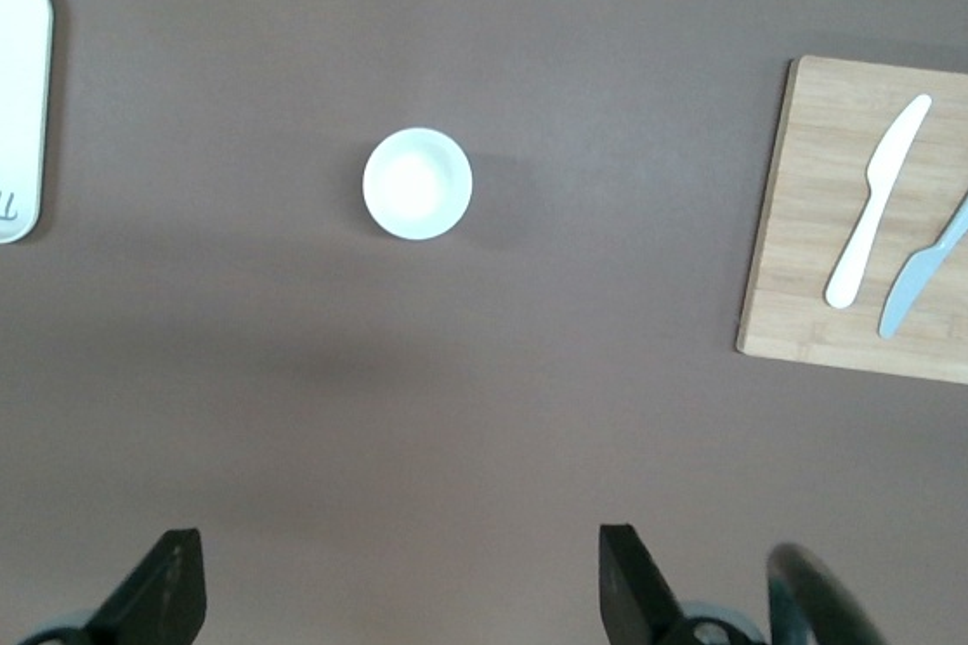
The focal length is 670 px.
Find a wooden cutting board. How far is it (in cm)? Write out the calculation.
Location: (840, 103)
Edge pixels: (865, 367), (901, 68)
Apparent span = √((901 - 865)² + (367 - 68)²) = 301 px
Real span ≈ 23.8 cm
Depth = focal length × real span / apparent span = 670 × 23.8 / 301 = 53.0 cm
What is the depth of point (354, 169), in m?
0.551
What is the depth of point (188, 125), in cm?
55.1
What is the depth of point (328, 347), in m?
0.574
